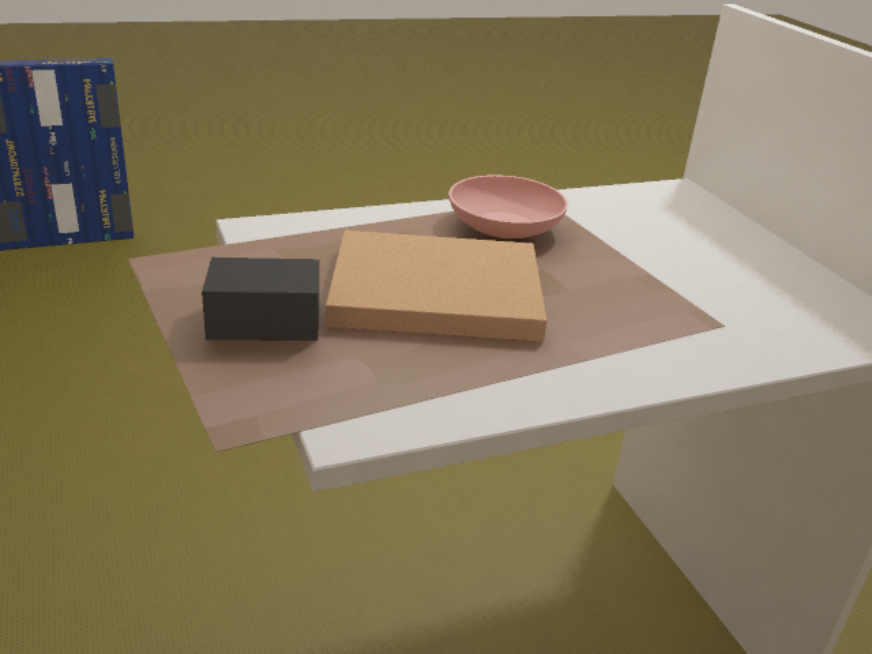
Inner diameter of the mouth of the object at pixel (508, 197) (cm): 16.2
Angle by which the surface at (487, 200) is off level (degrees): 36
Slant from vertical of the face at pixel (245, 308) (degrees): 0
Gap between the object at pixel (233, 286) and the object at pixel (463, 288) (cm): 0.8
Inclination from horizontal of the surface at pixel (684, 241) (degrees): 0
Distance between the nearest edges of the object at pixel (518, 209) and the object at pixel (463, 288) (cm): 2.7
